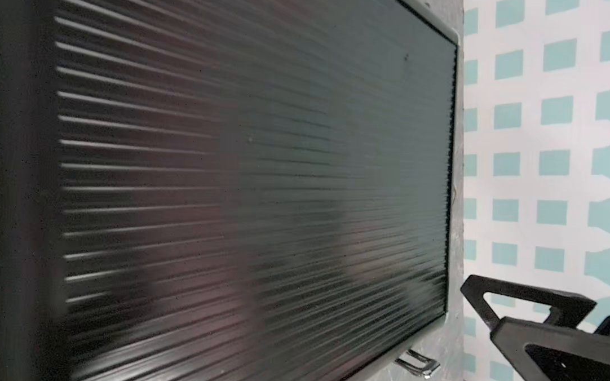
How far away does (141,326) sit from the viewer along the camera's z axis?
0.302 ft

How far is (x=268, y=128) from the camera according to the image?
5.47 inches

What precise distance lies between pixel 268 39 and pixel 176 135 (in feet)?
0.174

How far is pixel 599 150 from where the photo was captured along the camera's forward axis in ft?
1.777

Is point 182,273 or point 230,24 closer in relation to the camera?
point 182,273

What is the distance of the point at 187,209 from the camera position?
0.355ft

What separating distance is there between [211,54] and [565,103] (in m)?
0.553

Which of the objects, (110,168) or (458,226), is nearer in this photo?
(110,168)

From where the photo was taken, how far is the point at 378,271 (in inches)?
8.50

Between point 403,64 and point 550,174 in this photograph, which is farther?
point 550,174

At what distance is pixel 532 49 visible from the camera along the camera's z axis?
56.1cm

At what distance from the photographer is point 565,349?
241 millimetres

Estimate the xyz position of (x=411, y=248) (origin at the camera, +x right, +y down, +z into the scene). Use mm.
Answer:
(64, 35, 256)

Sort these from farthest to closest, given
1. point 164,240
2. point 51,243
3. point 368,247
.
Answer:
point 368,247 → point 164,240 → point 51,243

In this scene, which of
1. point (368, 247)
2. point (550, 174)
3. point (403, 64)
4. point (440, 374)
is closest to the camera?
point (368, 247)

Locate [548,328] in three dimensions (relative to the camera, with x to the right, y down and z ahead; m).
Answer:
(0.136, 0.076, 0.247)

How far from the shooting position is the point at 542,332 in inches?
9.61

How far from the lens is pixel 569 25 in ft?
1.767

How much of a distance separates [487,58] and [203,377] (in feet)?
1.932

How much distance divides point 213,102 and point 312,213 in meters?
0.063

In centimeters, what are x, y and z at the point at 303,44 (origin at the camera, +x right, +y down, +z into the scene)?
(-0.2, -5.2, 15.4)

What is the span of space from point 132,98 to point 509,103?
0.581m

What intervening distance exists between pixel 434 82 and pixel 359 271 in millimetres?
142
